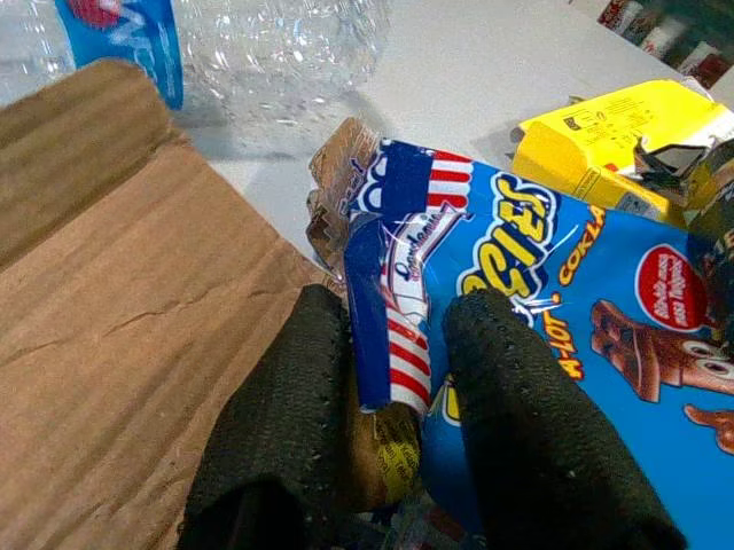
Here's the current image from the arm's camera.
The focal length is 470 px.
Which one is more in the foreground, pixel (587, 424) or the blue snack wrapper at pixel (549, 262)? pixel (587, 424)
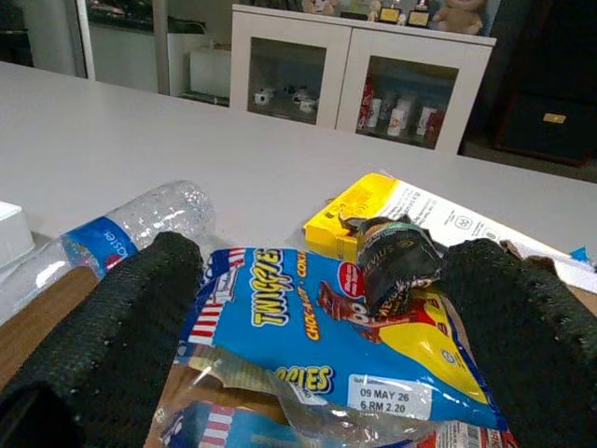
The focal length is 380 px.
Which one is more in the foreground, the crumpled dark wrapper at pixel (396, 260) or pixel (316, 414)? pixel (316, 414)
